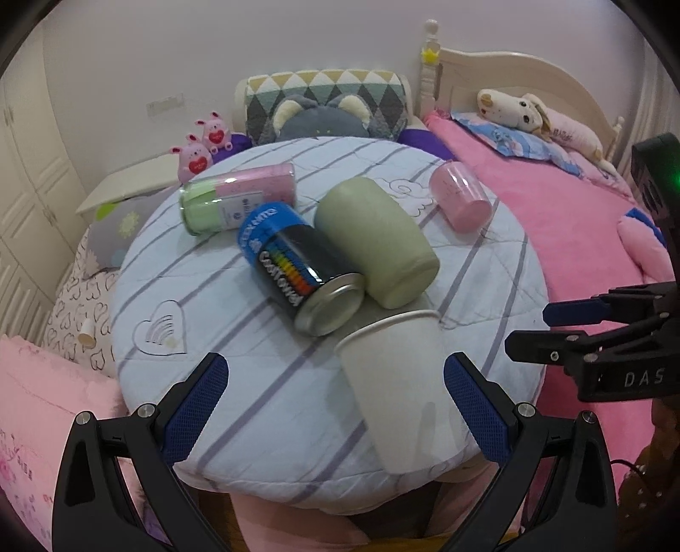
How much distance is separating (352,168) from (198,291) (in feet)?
0.933

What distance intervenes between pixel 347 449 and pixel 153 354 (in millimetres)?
184

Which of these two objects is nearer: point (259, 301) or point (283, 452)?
point (283, 452)

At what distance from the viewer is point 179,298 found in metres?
0.230

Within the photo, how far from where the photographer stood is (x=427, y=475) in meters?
0.139

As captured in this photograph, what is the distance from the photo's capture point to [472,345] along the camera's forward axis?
0.194 m

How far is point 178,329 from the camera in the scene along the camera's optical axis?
0.682ft

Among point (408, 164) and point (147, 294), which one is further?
point (408, 164)

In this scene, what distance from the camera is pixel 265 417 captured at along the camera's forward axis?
0.164 meters

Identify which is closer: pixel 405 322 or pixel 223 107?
pixel 405 322

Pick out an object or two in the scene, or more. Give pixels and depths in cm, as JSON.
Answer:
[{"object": "pink-and-green roll", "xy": [236, 197], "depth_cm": 25.2}, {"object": "pale green jar", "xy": [374, 237], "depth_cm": 19.6}, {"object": "round padded table", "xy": [179, 271], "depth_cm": 25.3}, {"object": "dark can", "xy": [293, 267], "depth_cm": 17.9}, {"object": "white paper cup", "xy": [400, 391], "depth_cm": 13.0}, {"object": "pink cup", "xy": [461, 195], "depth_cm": 25.5}]

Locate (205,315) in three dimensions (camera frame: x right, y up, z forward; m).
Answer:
(-0.118, -0.033, 0.219)

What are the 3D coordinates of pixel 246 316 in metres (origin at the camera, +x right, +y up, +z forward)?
(-0.076, -0.032, 0.219)

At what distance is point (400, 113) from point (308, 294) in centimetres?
103.5

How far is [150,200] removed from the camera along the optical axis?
86.4cm

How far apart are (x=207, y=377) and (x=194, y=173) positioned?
711 mm

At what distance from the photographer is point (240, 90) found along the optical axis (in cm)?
84.0

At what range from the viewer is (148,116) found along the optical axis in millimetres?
935
